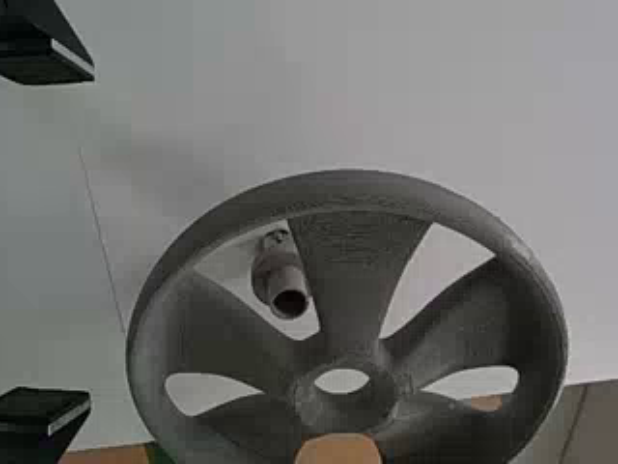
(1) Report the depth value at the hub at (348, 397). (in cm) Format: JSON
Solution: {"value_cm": 30.4}
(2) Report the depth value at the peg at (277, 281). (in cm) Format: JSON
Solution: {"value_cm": 38.8}
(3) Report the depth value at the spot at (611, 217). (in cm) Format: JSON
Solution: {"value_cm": 55.1}
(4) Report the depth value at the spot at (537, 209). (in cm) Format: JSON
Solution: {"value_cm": 52.6}
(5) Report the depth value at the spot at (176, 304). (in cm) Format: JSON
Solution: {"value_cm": 26.5}
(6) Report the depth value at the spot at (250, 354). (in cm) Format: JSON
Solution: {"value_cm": 27.9}
